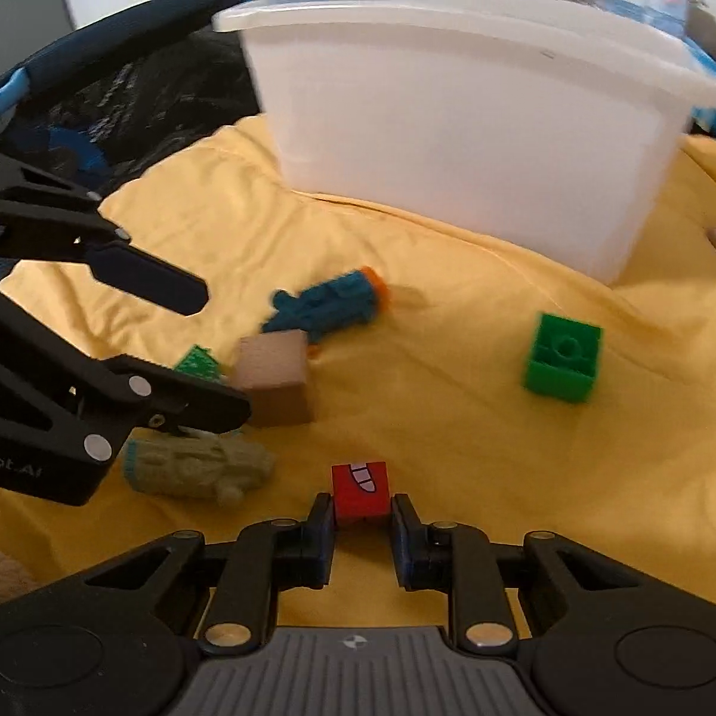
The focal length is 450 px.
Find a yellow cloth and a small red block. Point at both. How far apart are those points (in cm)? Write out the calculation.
Yellow cloth: at (506, 477), depth ≈ 16.5 cm
Small red block: at (360, 491), depth ≈ 13.3 cm
Difference in the image plane ≈ 5.7 cm
Depth difference = 16.5 - 13.3 = 3.2 cm
Distance = √(difference in the image plane² + depth difference²) = √(5.7² + 3.2²) = 6.5 cm
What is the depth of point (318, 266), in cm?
23.7
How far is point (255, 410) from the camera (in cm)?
17.8
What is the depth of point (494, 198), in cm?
21.0
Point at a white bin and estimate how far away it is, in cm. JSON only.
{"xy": [462, 149], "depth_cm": 19.5}
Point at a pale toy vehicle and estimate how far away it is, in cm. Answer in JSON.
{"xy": [200, 469], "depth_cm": 16.0}
